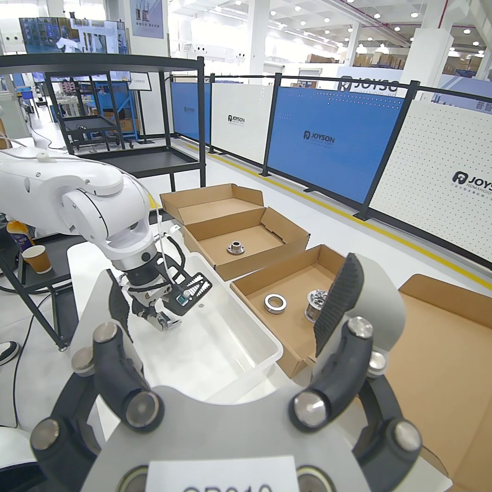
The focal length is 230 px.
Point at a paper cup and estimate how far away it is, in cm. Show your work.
Location: (37, 258)
Endpoints: (31, 246), (41, 274)
Apparent size = sqrt((41 - 31)^2 + (274 - 246)^2) = 30 px
Actual size ≈ 10.9 cm
Distance from the camera = focal length * actual size / apparent size = 230 * 10.9 / 30 = 83.6 cm
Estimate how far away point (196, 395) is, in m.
0.353
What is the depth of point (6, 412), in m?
0.690
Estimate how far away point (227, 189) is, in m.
0.937
